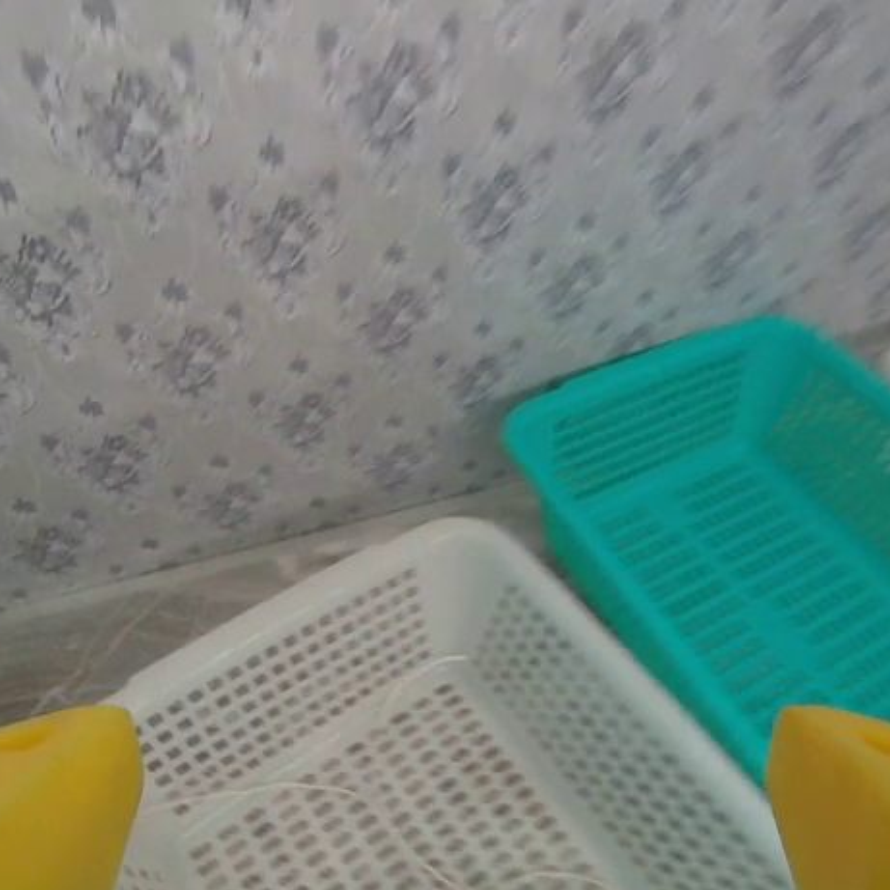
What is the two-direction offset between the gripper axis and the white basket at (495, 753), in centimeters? Aligning the claw with the white basket at (495, 753) in the gripper's frame takes 2.6 cm right and 26.7 cm down.
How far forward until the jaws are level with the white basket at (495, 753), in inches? In the gripper's forward direction, the gap from the tips to the white basket at (495, 753) measures 10.0 in.
